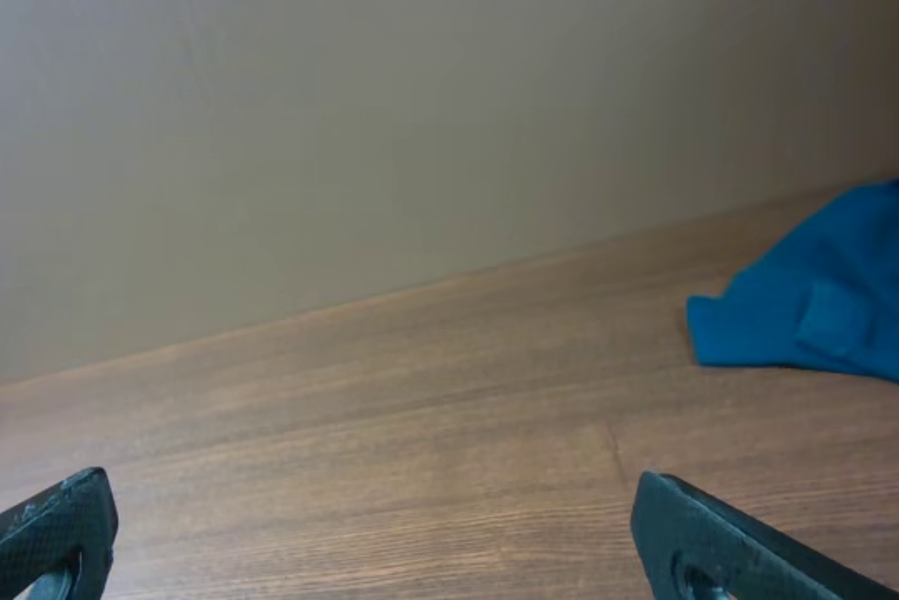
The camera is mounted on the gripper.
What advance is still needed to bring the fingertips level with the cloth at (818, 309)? Roughly 26.1 cm.
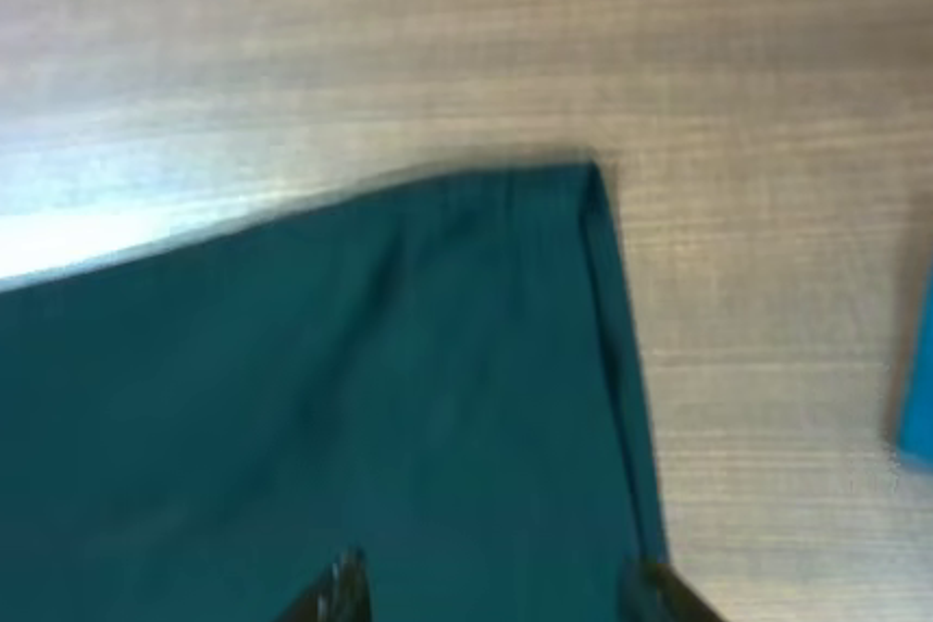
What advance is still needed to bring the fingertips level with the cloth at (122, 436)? Roughly 14.3 cm.
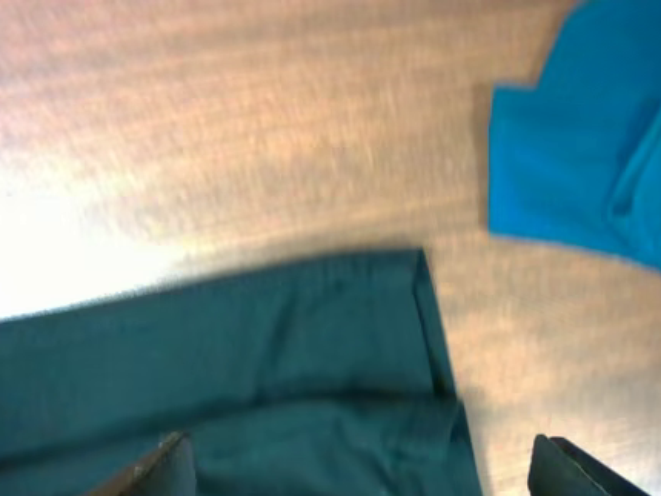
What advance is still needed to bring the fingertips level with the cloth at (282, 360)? Roughly 14.3 cm.
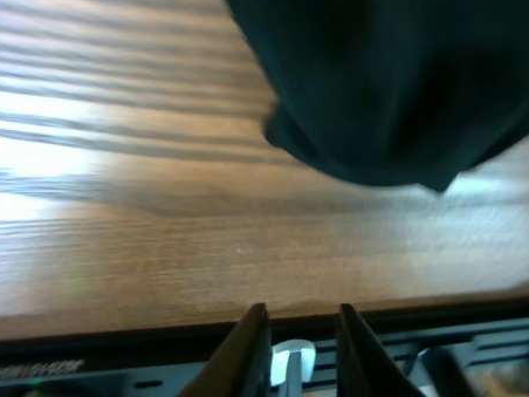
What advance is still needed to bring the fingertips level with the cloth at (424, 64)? Roughly 10.8 cm.
